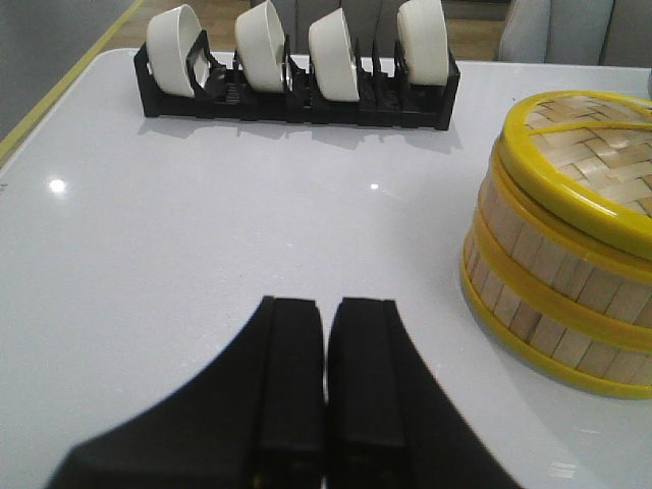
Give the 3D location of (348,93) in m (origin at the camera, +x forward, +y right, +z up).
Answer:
(0.642, 0.028, 0.165)

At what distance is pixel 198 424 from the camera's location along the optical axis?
0.071 metres

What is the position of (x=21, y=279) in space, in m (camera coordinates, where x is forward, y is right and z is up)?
(0.435, -0.263, -0.050)

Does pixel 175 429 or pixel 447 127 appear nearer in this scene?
pixel 175 429

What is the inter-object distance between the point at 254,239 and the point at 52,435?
22.7 centimetres

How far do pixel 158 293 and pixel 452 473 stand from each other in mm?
399

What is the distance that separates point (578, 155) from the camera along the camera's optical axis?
34.7cm

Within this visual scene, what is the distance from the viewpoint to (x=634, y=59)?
93.8cm

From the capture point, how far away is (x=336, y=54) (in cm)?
61.0

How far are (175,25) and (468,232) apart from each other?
0.428 meters

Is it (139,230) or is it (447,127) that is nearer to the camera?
(139,230)

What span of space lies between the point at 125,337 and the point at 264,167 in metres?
0.260

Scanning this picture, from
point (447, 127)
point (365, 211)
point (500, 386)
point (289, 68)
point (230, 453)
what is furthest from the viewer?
point (289, 68)

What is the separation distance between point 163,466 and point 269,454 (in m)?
0.015

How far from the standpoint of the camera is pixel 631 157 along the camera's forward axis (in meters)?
0.341

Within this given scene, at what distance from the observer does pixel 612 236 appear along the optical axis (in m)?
0.304

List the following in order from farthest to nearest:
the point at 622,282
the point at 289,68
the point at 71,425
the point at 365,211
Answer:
the point at 289,68 → the point at 365,211 → the point at 71,425 → the point at 622,282

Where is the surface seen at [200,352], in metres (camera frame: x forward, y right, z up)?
(0.389, -0.098, -0.102)

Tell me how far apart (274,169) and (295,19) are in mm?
1015

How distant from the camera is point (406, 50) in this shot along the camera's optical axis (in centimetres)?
62.9

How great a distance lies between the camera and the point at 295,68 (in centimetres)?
71.9

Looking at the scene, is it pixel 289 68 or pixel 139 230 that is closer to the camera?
pixel 139 230

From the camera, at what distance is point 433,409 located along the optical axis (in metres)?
0.080
